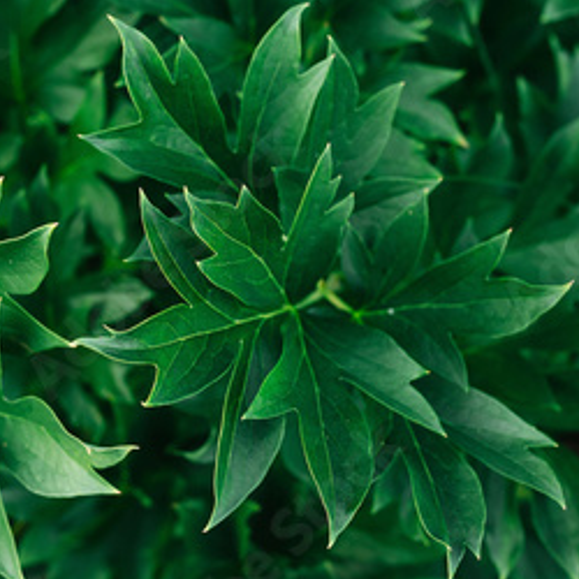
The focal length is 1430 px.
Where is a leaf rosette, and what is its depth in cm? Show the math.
Location: (313, 286)
Opposite edges: (123, 26), (475, 550)
Size in pixels = √((475 − 123)² + (550 − 26)²) = 631 px
Physical size ≈ 30.2 cm
Depth = focal length × physical size / size in pixels = 1430 × 30.2 / 631 = 68.4 cm
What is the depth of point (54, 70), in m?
0.871
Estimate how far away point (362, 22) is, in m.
0.813
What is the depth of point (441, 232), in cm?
83.1
